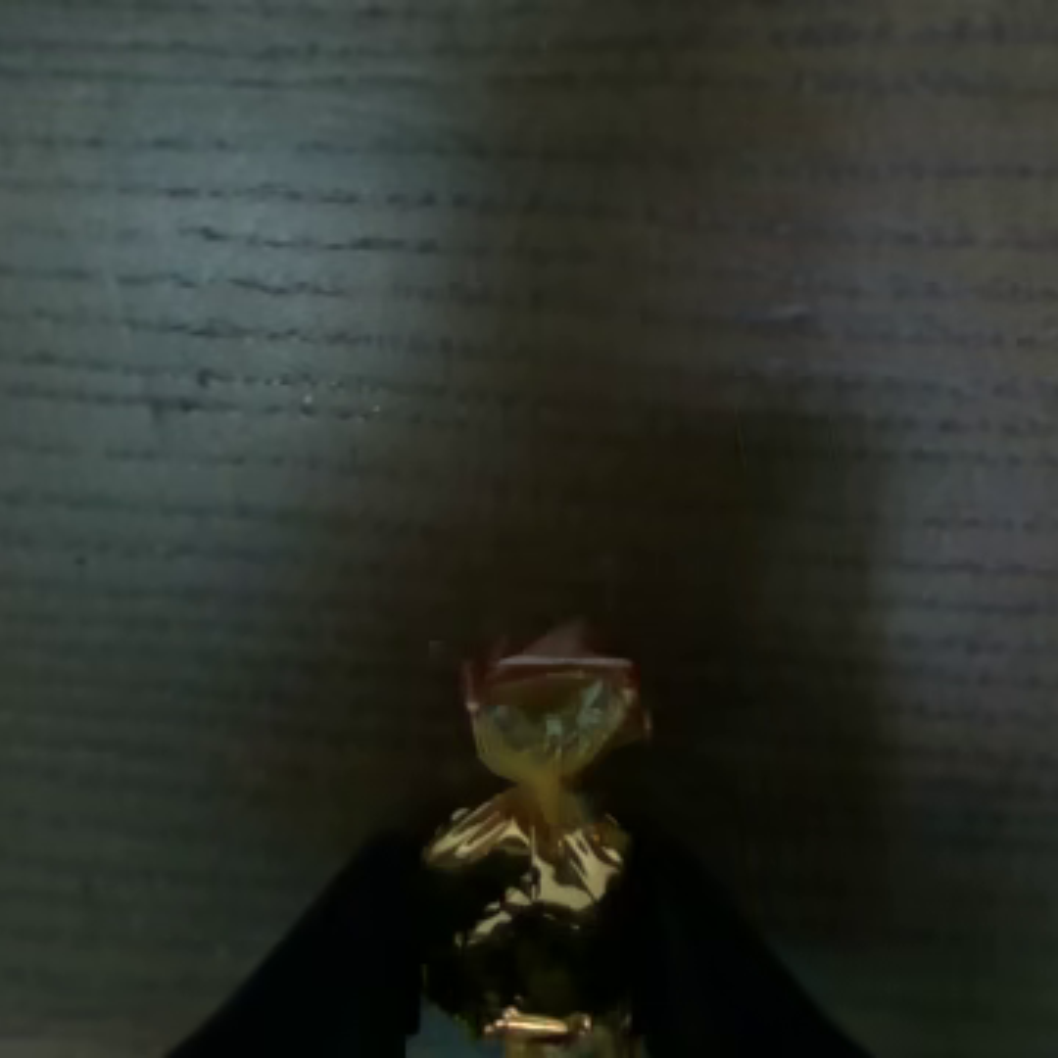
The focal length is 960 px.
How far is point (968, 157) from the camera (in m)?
0.08
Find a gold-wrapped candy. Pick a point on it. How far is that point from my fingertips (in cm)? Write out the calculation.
Where the fingertips would meet: at (551, 823), depth ≈ 9.8 cm
Gold-wrapped candy: at (524, 971), depth ≈ 8.1 cm
Forward = object depth - fingertip depth = 8.1 - 9.8 = -1.7 cm
Right of the fingertips ≈ -0.2 cm
Down from the fingertips ≈ 0.8 cm
Total distance = √(forward² + right² + down²) = √((-1.7)² + (-0.2)² + 0.8²) = 1.9 cm
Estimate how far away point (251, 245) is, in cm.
8.5
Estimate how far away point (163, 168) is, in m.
0.08
